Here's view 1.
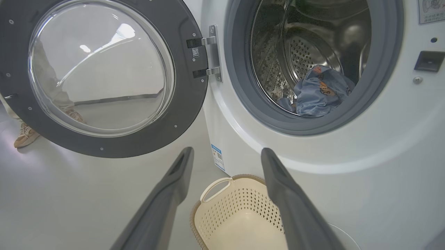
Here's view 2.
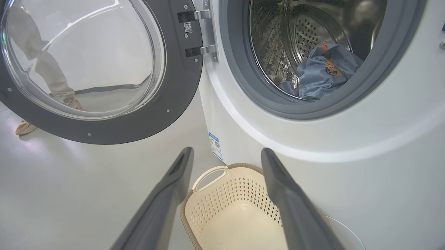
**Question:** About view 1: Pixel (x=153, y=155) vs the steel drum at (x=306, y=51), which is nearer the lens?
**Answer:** The steel drum at (x=306, y=51).

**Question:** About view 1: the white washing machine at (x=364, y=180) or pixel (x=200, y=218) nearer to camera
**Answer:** The white washing machine at (x=364, y=180).

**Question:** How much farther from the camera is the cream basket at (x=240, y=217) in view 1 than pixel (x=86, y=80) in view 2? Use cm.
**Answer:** 20.4 centimetres.

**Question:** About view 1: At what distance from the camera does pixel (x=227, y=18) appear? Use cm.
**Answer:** 39.7 centimetres.

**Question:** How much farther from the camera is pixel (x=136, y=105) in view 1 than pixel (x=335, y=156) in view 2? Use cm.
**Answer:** 14.0 centimetres.

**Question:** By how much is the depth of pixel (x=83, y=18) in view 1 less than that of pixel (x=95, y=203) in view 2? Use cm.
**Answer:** 27.5 centimetres.

